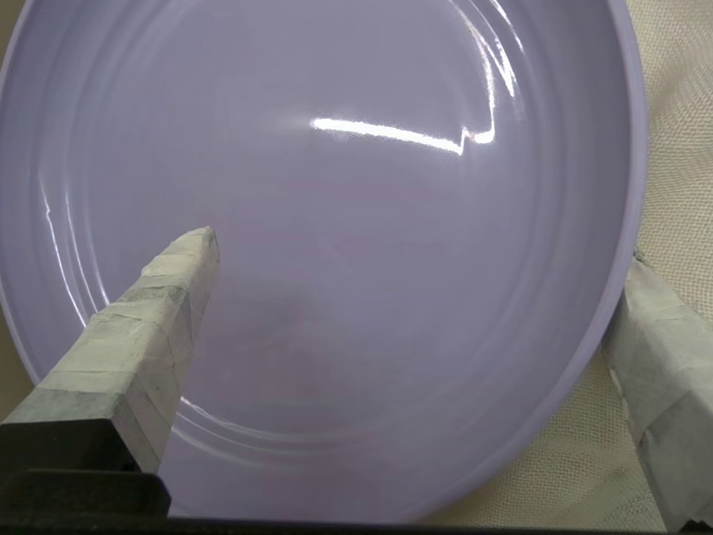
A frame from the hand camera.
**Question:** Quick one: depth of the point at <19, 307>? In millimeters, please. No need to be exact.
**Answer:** 158 millimeters

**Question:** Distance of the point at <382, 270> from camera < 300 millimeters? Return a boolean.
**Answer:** True

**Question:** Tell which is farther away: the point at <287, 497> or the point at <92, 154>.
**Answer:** The point at <92, 154>

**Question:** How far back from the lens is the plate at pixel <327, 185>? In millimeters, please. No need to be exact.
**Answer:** 133 millimeters

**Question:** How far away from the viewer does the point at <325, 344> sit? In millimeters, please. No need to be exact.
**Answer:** 131 millimeters

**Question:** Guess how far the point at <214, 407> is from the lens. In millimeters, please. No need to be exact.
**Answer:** 139 millimeters

